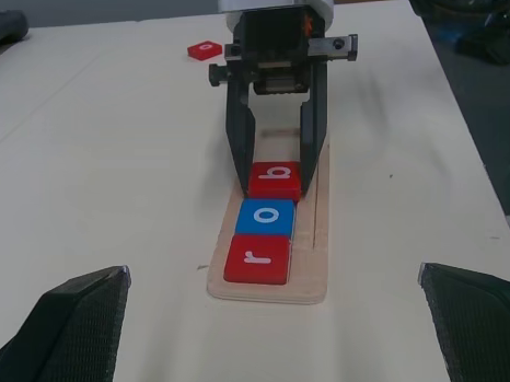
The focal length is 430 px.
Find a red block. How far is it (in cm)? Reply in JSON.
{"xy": [257, 258], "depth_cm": 21.8}
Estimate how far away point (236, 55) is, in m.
0.25
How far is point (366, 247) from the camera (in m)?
0.23
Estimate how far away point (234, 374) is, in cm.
18.1
